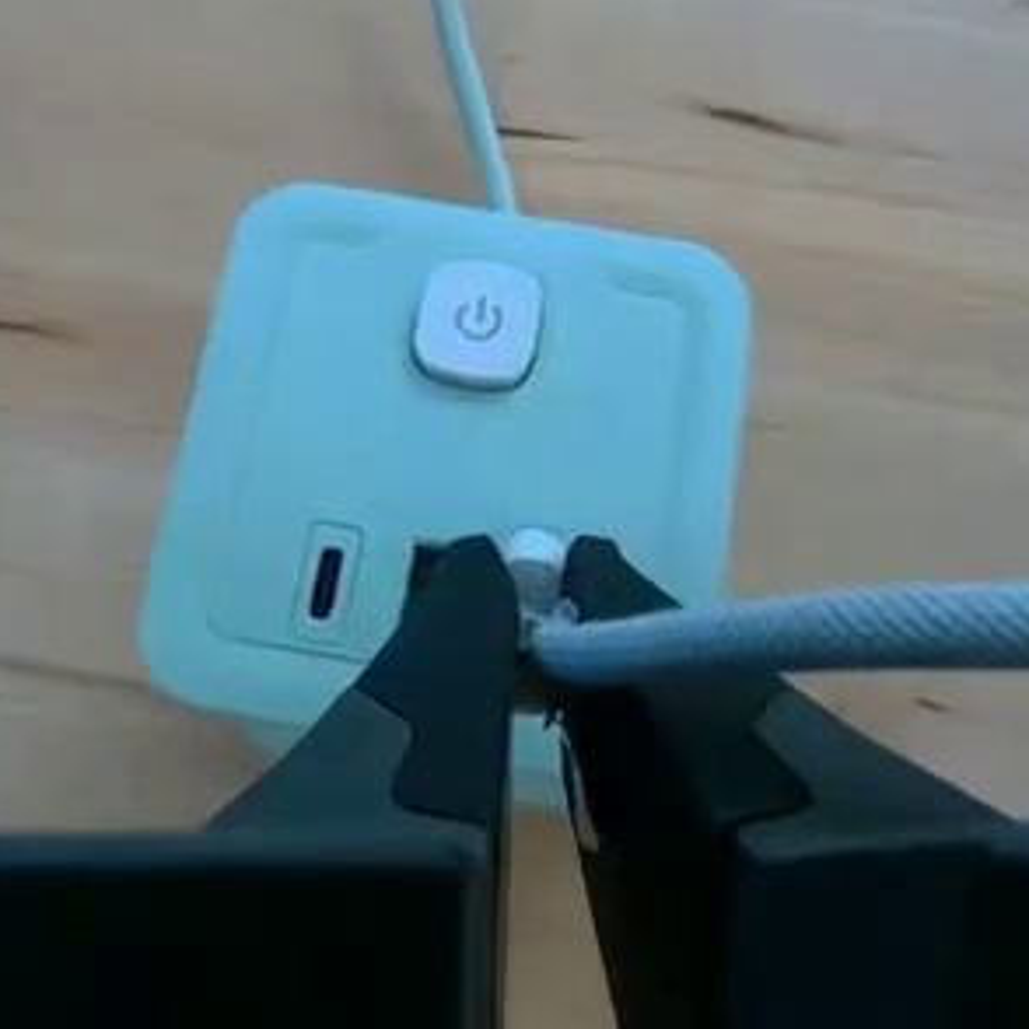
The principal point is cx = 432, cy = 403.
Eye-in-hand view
Question: Write the position of the power button relative to the camera as x, y, z, in centimeters, using the axes x forward, y left, z up.
Answer: (13.7, -0.6, 0.9)

Question: so where's the small port relative to the camera? x, y, z please, in centimeters, axes x forward, y left, z up.
Answer: (13.2, 1.3, -2.1)

